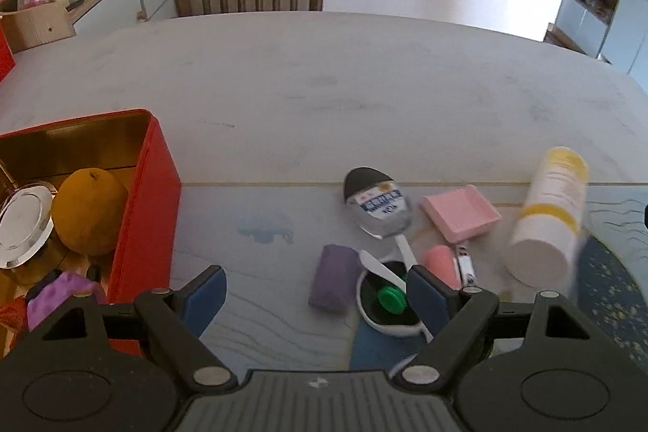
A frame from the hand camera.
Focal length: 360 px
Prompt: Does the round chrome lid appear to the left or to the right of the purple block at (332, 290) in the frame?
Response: left

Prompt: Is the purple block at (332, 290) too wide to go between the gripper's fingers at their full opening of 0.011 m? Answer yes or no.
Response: yes

